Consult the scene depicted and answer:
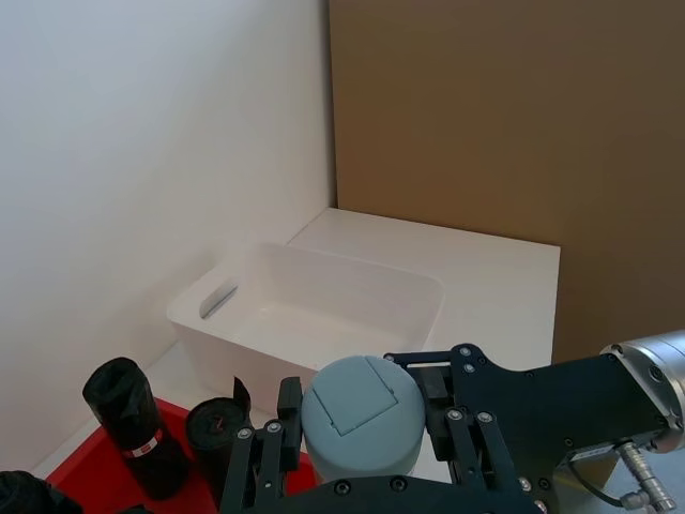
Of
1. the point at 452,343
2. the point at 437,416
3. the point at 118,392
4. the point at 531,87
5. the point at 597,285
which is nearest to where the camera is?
the point at 437,416

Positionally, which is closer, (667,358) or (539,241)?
(667,358)

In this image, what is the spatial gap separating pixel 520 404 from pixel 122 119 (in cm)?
48.0

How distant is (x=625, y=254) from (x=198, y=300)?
713mm

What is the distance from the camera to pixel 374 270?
55.3 centimetres

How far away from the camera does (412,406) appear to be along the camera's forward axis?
0.549 ft

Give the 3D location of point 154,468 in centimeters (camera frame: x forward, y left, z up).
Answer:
(37.9, 17.2, -19.7)

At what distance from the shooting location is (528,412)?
19.8 centimetres

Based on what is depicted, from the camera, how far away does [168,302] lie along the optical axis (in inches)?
22.87

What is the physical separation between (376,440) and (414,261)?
0.608 m

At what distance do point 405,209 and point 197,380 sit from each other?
0.527m

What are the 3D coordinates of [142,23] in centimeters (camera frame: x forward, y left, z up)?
(46.9, 22.6, 25.6)

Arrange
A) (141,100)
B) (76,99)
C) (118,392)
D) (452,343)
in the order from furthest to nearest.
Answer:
(452,343), (141,100), (76,99), (118,392)

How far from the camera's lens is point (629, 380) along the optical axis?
210 millimetres

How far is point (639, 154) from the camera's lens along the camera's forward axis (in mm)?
660

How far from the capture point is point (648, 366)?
20.7 centimetres

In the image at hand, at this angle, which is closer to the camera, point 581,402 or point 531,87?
point 581,402

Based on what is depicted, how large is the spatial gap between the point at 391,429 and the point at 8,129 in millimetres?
417

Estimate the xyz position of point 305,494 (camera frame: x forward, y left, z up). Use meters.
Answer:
(0.124, 0.011, -0.072)

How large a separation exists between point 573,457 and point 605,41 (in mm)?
647

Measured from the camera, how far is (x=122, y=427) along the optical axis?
1.101ft

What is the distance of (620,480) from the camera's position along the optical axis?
107.3cm
